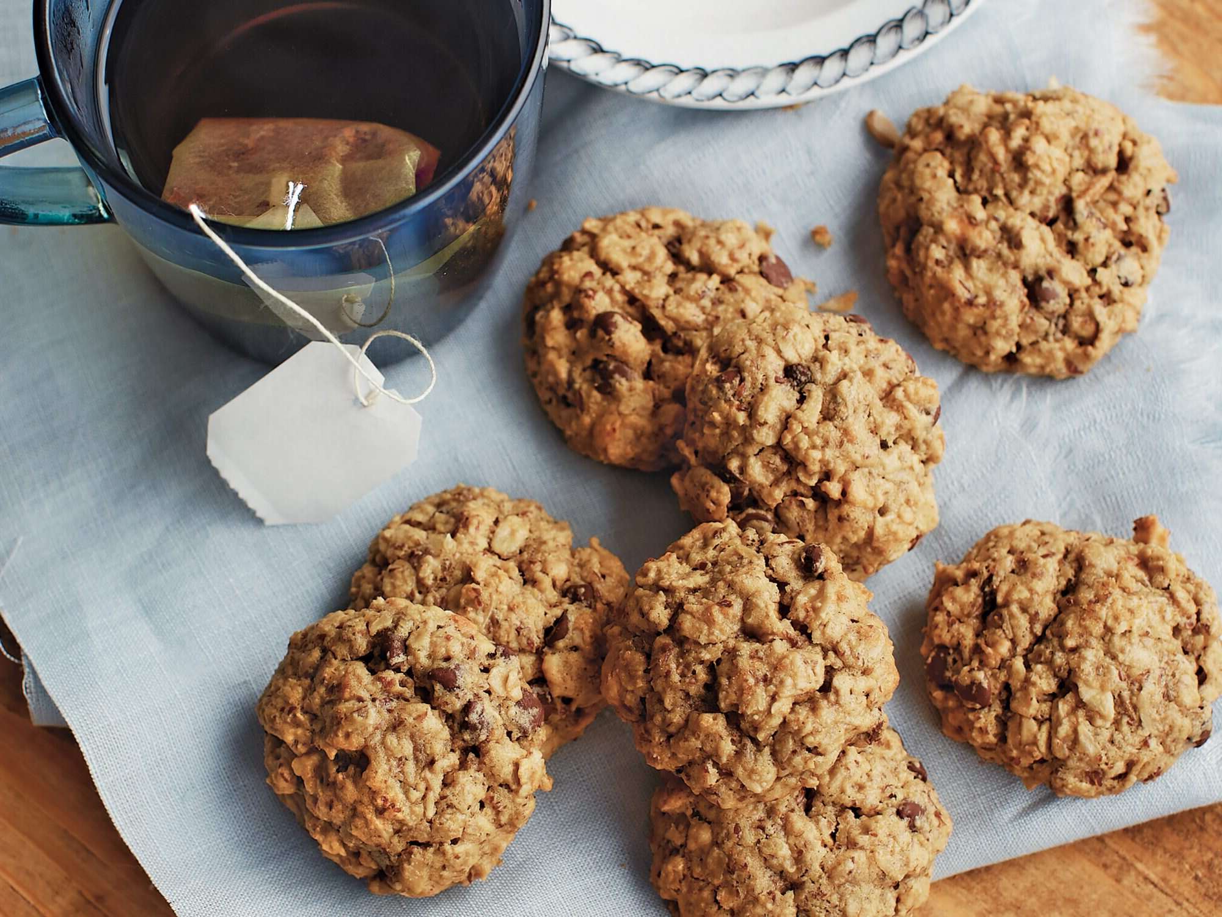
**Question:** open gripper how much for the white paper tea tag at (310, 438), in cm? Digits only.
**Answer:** 4.3

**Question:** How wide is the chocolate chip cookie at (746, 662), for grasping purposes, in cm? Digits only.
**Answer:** 5.6

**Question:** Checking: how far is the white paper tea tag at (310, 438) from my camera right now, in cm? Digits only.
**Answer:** 38.9

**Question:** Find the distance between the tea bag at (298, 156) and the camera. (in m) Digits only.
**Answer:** 0.375

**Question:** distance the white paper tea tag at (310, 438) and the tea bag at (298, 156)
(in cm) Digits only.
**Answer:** 5.8

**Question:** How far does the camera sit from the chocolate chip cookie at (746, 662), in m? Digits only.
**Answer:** 0.359

